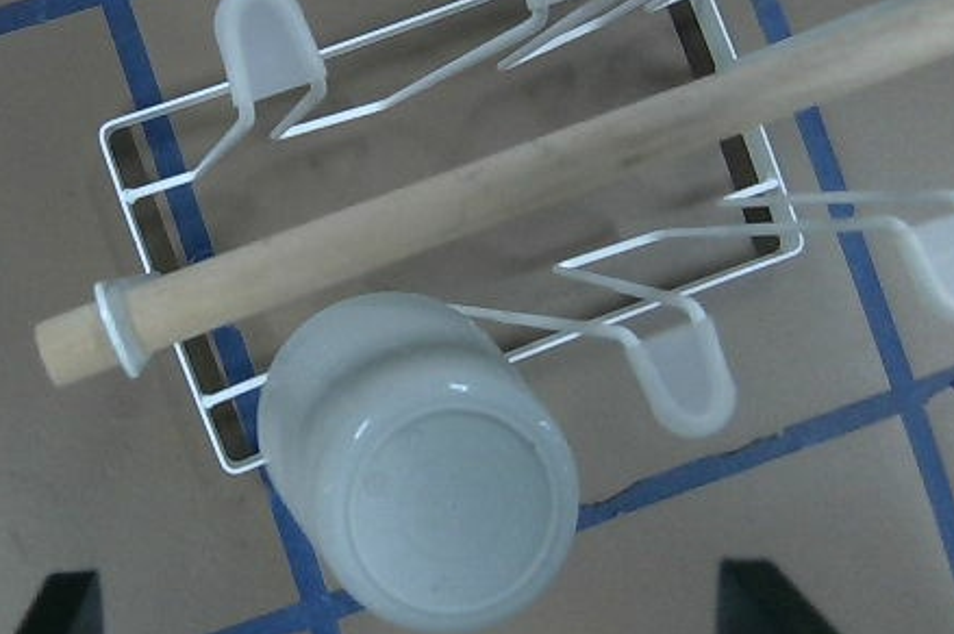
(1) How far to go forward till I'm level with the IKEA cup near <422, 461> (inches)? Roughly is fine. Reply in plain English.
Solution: The approach depth from the fingertips to the IKEA cup near <422, 461> is about 2 inches.
